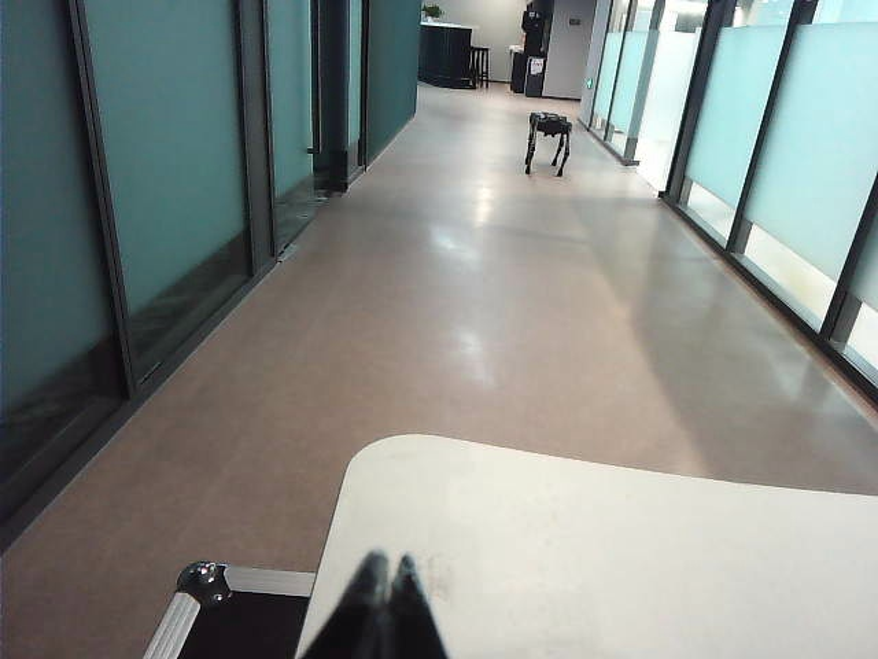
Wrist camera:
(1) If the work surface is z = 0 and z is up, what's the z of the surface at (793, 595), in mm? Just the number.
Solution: 0
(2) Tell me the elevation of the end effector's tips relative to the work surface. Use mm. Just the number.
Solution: 173
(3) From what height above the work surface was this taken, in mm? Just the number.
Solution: 248
